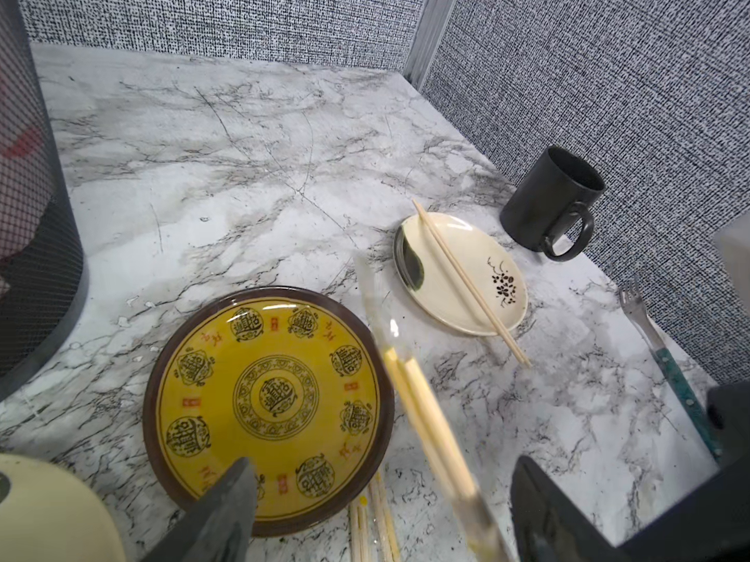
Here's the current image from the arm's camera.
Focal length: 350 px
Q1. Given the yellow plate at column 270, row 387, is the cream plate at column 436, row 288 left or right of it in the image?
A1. right

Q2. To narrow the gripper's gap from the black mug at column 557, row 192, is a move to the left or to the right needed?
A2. right

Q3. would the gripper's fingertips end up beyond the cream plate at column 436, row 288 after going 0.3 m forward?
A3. yep

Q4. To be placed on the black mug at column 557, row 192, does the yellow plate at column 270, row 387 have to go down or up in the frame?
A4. up

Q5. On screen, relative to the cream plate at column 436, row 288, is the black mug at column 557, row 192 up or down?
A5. up

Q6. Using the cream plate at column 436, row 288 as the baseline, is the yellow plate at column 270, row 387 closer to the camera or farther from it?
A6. closer

